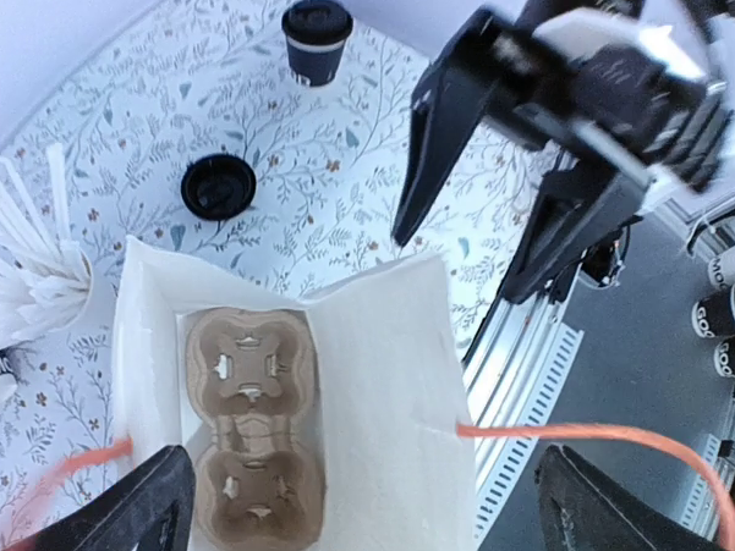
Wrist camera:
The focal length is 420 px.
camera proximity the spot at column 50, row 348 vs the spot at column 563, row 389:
The spot at column 50, row 348.
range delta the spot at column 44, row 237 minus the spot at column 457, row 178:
-23.5 cm.
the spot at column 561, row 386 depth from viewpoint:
47.3 cm.
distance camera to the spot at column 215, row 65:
53.0 cm.
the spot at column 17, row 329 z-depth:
26.9 cm.
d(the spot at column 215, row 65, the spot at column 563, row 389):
65.2 cm.
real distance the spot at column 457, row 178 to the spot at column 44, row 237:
48.3 cm.
